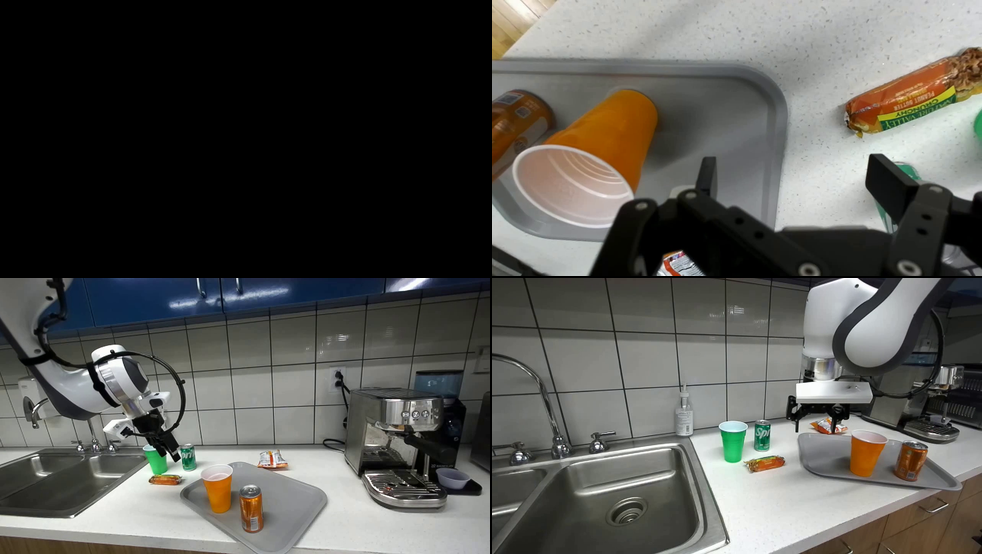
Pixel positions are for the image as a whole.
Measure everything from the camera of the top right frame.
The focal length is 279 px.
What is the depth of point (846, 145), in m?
0.327
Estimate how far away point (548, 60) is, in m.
0.286
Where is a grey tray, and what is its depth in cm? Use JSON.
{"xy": [722, 115], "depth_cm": 31.1}
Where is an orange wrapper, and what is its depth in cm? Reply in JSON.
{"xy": [907, 92], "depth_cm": 25.7}
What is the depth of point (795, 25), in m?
0.251
